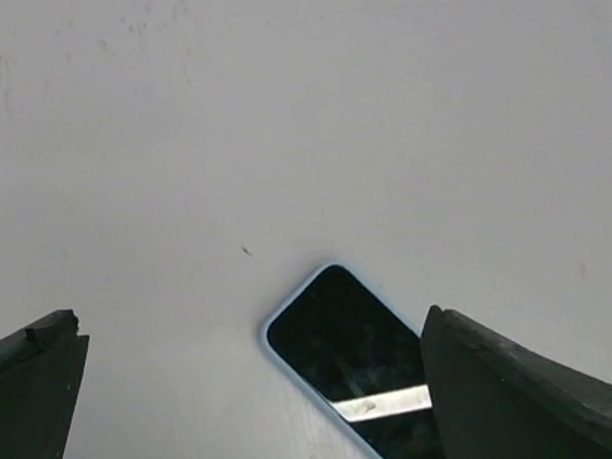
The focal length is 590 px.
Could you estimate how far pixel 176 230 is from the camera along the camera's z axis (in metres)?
0.375

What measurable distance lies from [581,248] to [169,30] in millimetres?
327

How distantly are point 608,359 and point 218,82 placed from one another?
0.320 metres

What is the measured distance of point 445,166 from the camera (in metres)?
0.419

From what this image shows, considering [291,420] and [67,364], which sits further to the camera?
[291,420]

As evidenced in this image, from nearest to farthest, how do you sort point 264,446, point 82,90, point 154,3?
point 264,446, point 82,90, point 154,3

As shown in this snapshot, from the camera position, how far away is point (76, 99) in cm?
39.5

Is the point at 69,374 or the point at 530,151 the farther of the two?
the point at 530,151

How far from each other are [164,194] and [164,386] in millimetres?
124

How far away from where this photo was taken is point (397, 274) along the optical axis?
0.388 m

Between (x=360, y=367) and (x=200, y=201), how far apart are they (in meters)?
0.147

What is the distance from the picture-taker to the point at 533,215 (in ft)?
1.367

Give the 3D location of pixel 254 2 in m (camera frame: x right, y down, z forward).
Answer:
(-0.039, -0.171, 0.443)

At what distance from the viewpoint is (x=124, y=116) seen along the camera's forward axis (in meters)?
0.396

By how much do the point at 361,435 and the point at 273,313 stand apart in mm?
90

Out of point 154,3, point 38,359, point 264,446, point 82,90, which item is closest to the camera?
point 38,359

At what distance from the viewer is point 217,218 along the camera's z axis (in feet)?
1.253

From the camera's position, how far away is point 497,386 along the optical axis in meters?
0.107

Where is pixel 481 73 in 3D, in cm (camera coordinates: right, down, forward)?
(12.9, -11.5, 44.9)

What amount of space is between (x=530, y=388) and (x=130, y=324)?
0.295 metres

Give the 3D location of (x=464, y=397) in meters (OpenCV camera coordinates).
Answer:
(0.033, 0.035, 0.123)

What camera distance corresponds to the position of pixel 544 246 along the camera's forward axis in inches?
16.12

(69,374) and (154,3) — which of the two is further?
(154,3)
